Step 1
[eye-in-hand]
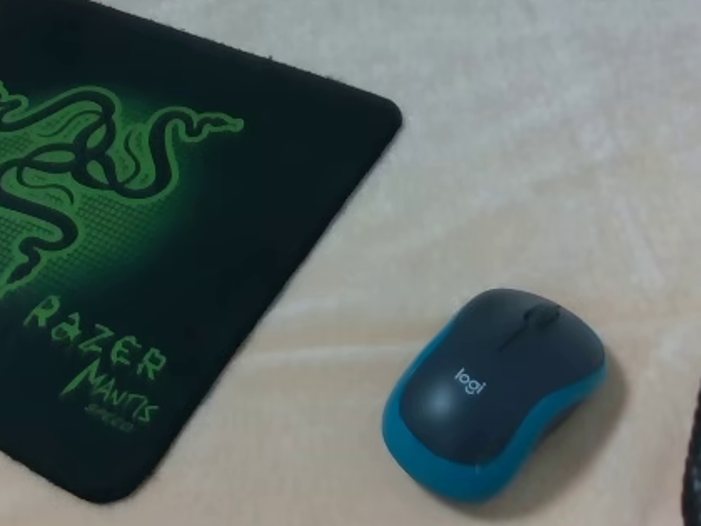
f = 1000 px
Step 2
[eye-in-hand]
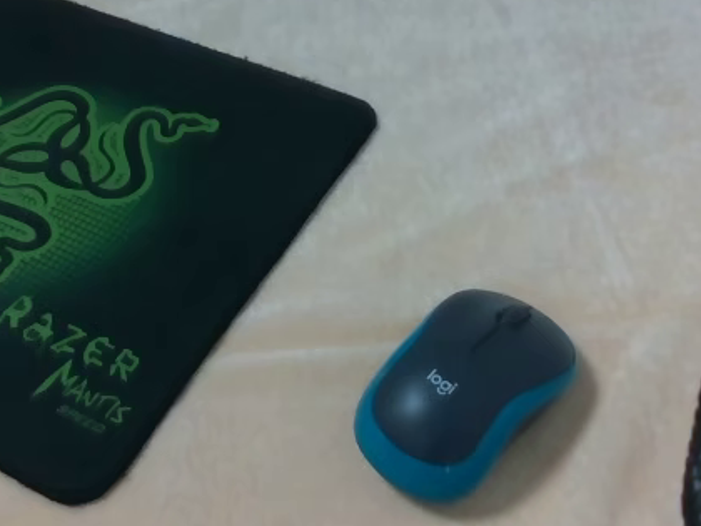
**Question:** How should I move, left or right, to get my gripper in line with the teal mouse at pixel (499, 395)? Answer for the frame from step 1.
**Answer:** right

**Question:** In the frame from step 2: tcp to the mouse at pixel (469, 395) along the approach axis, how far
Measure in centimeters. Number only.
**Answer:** 21.2

